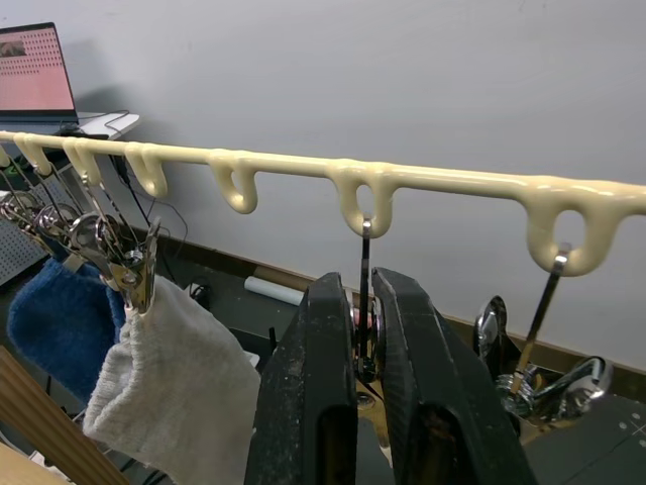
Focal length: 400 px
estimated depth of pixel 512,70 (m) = 0.64
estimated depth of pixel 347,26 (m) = 0.72
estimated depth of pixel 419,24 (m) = 0.67
